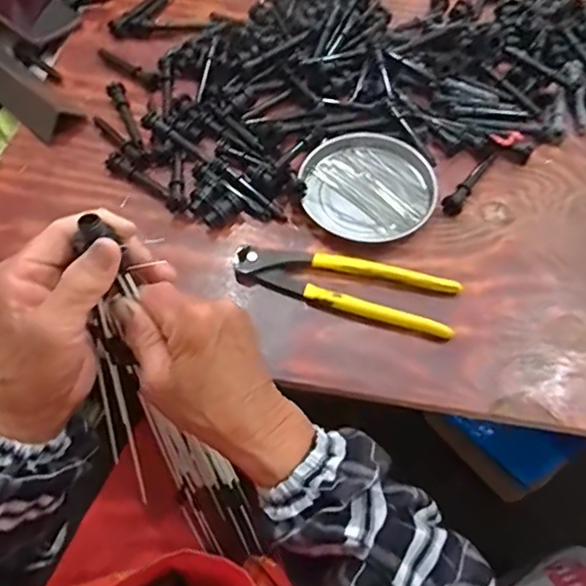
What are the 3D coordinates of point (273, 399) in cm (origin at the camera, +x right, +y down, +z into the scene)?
(-1.2, 6.5, 34.5)

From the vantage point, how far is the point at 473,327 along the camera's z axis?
0.506m

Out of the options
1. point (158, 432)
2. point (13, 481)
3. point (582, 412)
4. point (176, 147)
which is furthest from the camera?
point (176, 147)

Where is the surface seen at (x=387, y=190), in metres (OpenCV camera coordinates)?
(0.097, -0.104, 0.580)

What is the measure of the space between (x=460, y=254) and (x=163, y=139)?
0.328m

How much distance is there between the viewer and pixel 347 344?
1.654 feet

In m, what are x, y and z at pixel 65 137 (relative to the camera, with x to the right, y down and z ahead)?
(-0.248, -0.169, 0.619)

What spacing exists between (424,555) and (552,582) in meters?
0.469

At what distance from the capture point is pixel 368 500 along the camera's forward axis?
0.324 m

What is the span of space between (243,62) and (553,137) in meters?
0.349

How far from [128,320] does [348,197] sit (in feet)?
0.984

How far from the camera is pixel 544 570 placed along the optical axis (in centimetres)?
71.7

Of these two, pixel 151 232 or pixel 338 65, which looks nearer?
pixel 151 232

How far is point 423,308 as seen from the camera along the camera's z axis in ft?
1.695

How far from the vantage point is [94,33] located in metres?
0.712

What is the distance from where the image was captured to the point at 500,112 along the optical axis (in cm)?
62.3

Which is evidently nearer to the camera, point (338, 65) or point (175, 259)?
point (175, 259)

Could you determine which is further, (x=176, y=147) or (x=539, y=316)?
(x=176, y=147)

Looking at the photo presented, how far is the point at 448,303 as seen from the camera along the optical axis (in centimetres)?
51.8

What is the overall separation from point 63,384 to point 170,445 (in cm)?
21.2

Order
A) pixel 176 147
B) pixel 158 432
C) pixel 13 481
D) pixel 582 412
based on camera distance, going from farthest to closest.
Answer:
1. pixel 176 147
2. pixel 158 432
3. pixel 582 412
4. pixel 13 481

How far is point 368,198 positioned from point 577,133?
248 mm

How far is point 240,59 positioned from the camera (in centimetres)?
65.2
